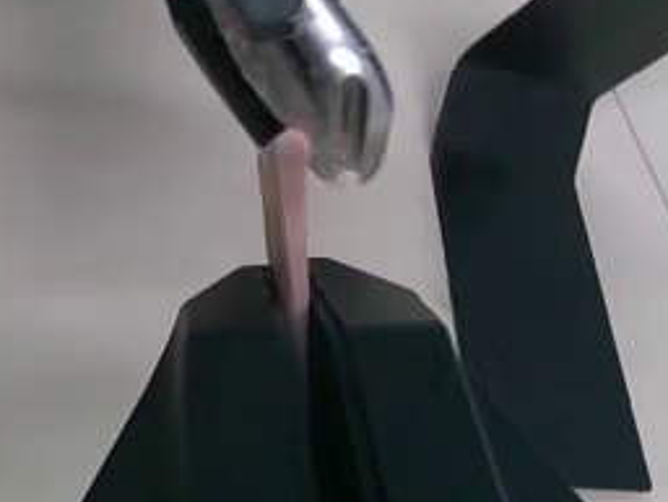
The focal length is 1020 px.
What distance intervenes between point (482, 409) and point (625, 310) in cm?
24.0

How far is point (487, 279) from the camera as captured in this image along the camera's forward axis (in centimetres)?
27.3

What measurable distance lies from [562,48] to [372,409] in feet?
0.819

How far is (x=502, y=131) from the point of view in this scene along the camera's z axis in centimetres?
29.7

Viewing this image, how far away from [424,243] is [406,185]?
0.017 metres

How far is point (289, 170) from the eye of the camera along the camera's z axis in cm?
8.7

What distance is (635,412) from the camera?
285mm

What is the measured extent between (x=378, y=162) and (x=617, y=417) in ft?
0.568

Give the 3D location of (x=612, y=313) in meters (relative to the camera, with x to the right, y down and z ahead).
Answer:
(0.076, 0.017, 0.300)

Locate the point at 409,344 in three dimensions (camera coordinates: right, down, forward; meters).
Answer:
(0.005, 0.007, 0.076)

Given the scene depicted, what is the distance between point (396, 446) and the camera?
0.068m

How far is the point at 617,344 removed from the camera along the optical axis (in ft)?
0.967

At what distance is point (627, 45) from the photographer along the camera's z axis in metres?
0.303

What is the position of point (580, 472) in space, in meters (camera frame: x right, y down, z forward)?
(0.059, 0.054, 0.264)

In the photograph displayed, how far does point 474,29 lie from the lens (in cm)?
32.2

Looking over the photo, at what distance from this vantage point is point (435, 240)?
10.69 inches
